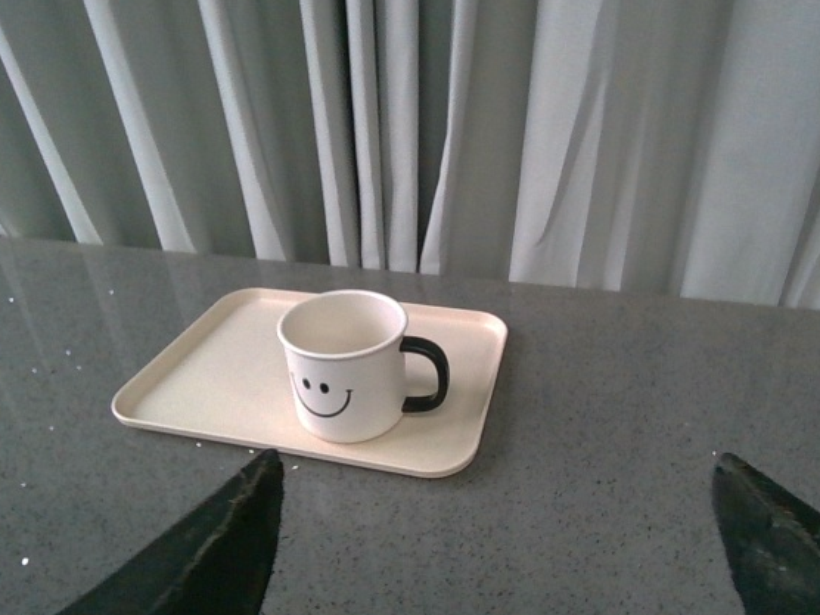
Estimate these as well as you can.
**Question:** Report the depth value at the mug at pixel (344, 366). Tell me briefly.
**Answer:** Roughly 0.392 m from the viewpoint.

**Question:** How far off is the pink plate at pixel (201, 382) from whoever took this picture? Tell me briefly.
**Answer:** I'd say 0.513 m.

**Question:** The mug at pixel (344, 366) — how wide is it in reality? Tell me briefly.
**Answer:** 0.105 m or so.

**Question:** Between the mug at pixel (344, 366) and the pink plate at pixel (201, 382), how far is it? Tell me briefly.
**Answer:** Close to 0.192 m.

